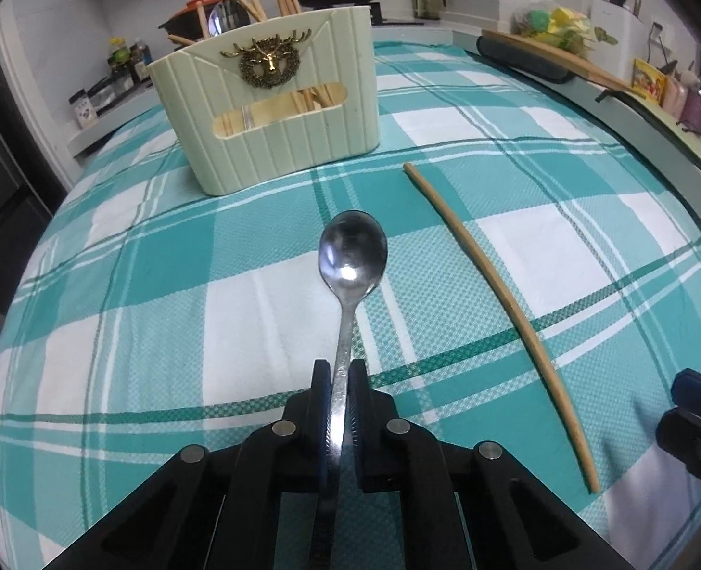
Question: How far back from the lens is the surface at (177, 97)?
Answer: 14.1 cm from the camera.

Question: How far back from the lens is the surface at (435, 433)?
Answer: 10.5 cm from the camera.

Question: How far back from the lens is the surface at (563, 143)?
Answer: 23.3 cm from the camera.

